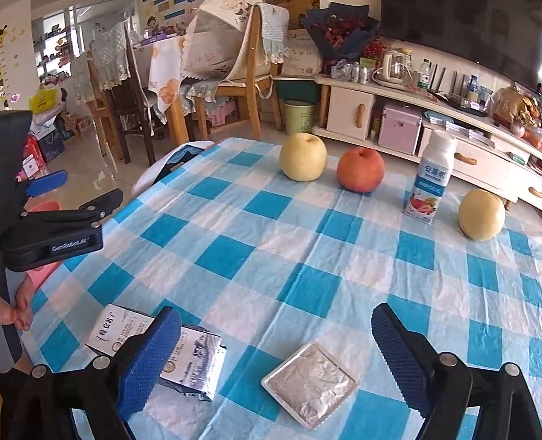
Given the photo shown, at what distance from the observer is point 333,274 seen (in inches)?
10.93

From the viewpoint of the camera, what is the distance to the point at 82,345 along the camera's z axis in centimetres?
20.5

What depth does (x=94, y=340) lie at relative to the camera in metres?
0.179

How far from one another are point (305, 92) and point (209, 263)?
1.450m

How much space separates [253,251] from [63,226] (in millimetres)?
218

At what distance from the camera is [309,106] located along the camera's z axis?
1479 mm

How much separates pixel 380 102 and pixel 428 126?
0.307 m

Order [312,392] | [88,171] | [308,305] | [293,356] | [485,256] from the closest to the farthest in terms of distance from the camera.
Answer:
1. [312,392]
2. [293,356]
3. [308,305]
4. [485,256]
5. [88,171]

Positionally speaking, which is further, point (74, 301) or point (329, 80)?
point (329, 80)

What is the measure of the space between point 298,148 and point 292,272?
0.656ft

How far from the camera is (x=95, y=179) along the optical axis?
1518 mm

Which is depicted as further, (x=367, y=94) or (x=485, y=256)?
(x=367, y=94)

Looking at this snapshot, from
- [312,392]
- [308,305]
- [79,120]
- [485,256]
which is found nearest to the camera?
[312,392]

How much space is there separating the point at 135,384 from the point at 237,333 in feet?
0.575

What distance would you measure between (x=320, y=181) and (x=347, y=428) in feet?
1.190

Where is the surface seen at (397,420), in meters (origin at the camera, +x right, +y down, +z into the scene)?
(0.109, 0.171, 0.148)

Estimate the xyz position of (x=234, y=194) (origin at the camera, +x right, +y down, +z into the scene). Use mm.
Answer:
(-58, -41, 403)

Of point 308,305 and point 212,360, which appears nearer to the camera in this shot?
point 212,360

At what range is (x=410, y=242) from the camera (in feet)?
1.013

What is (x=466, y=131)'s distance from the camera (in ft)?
3.368

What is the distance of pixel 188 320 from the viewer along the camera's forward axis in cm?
23.9

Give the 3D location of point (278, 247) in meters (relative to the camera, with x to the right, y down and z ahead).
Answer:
(0.010, 0.034, 0.312)

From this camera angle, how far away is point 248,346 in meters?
0.218
